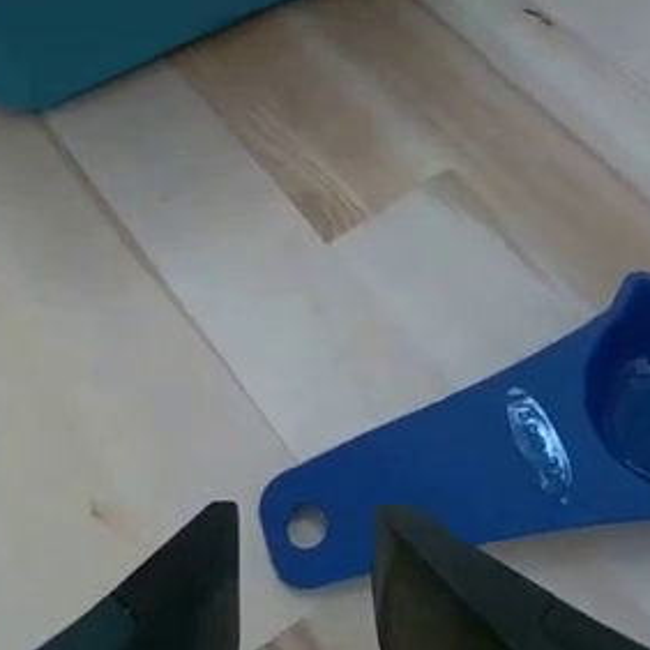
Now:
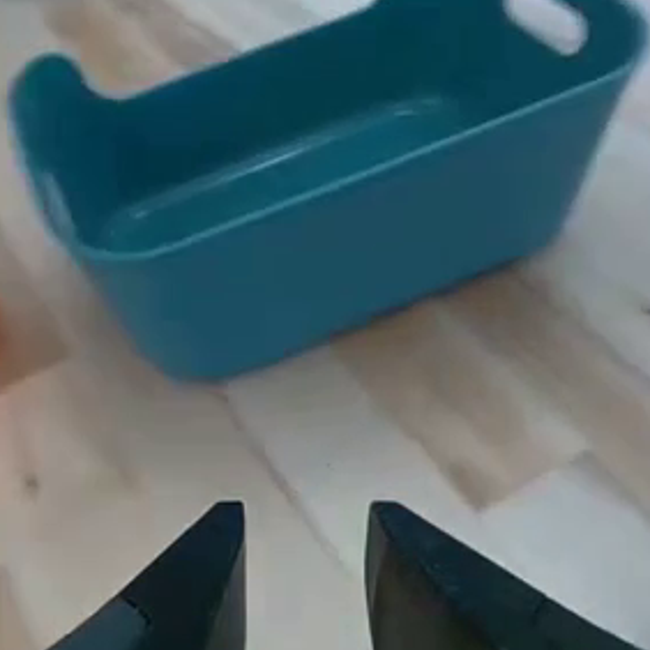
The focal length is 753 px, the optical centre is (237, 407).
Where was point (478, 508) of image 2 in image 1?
[329, 237]
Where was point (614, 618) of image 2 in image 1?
[461, 340]
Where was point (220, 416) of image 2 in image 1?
[46, 150]
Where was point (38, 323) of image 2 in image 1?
out of view
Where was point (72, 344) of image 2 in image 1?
out of view
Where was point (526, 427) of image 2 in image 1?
[385, 145]
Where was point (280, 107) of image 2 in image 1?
out of view
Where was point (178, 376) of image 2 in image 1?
out of view
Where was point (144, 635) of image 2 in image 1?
on the gripper
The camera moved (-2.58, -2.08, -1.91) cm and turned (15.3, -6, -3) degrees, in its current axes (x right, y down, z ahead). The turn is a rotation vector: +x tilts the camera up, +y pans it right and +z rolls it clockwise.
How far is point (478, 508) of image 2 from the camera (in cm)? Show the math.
Match in image 1: (329, 237)
Lens distortion: small
Corrected for the turn = (329, 237) rotated by (-15.3, 6, 3) degrees = (411, 447)
Parallax in x = 411 - 478 = -67 px
Pixels from centre = 411 - 237 = 174 px
Depth = (focal length * move right - pixels from centre * move ahead) / parallax = (753 * (-2.58) - 174 * (-1.91)) / (-67) = (-1942.74 - (-332.34)) / (-67) = -1610.4 / (-67) = 24.0 cm
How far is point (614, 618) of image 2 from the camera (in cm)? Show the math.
Match in image 1: (461, 340)
Lens distortion: small
Corrected for the turn = (461, 340) rotated by (-15.3, 6, 3) degrees = (552, 559)
Parallax in x = 552 - 614 = -62 px
Pixels from centre = 552 - 237 = 315 px
Depth = (focal length * move right - pixels from centre * move ahead) / parallax = (753 * (-2.58) - 315 * (-1.91)) / (-62) = (-1942.74 - (-601.65)) / (-62) = -1341.09 / (-62) = 21.6 cm
